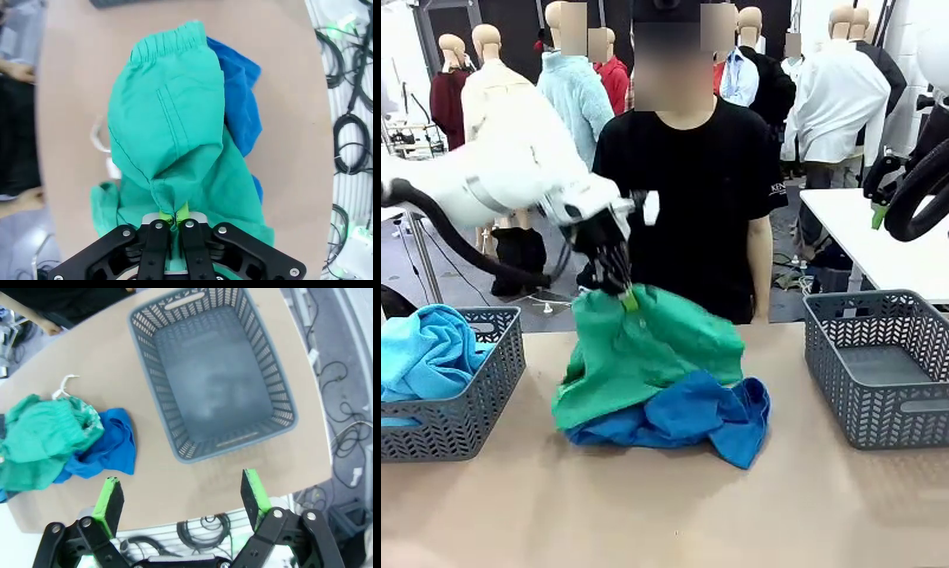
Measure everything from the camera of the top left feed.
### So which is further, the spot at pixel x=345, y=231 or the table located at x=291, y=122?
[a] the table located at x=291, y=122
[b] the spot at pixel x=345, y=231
[b] the spot at pixel x=345, y=231

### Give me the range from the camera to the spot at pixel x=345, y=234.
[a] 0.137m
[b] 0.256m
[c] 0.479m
[c] 0.479m

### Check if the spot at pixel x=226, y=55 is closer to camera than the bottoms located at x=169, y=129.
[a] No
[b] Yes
[a] No

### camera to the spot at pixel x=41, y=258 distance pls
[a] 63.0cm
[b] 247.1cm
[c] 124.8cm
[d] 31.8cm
[c] 124.8cm

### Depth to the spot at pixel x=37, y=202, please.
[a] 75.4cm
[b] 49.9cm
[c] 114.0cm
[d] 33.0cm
[b] 49.9cm

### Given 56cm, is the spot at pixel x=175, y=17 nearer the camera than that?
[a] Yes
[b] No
[a] Yes

